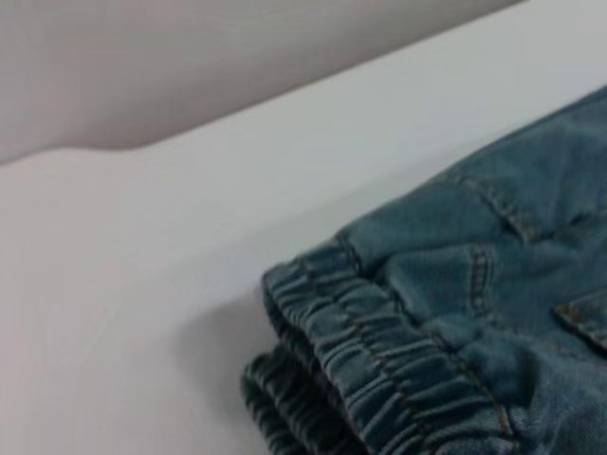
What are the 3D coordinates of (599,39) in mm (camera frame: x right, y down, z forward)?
(191, -121, 368)

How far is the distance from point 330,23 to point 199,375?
21.9 cm

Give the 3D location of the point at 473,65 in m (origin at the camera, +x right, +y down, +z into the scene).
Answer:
(0.109, -0.102, 0.359)

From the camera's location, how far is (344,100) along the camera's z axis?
347 mm

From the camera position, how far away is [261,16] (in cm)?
32.0

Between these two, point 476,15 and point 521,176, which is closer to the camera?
point 521,176

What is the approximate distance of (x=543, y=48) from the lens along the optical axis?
1.197 feet

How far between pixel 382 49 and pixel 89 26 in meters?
0.195

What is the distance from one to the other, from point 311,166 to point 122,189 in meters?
0.104

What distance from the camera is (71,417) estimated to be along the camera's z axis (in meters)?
0.258

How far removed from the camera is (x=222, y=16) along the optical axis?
1.010 feet

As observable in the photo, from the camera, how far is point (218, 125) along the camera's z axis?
1.113 feet

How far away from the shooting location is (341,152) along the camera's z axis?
32.7cm

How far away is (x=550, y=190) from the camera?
27.4 centimetres

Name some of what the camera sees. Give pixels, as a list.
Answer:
- puckered waistband (380, 360)

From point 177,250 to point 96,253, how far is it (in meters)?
0.042
